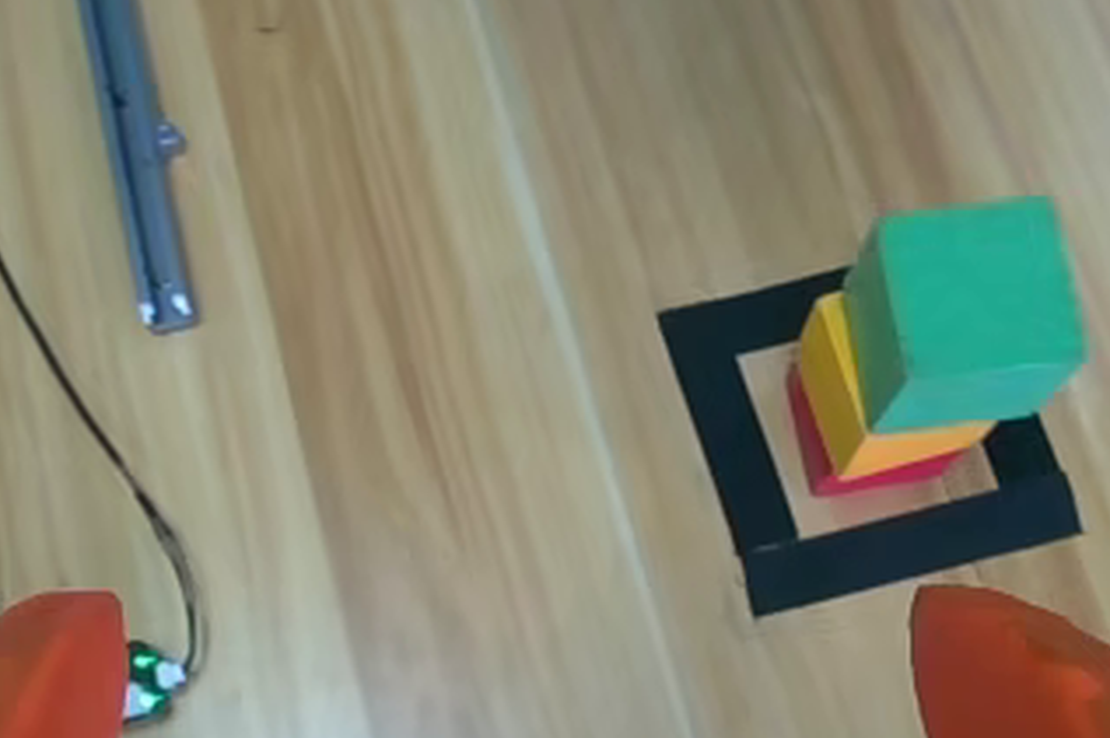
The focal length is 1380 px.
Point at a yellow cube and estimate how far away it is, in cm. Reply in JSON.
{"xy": [866, 452], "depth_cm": 35.9}
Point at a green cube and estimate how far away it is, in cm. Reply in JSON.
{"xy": [961, 295], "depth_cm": 30.5}
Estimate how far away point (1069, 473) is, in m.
0.413
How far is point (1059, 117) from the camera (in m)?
0.441
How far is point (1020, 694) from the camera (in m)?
0.123
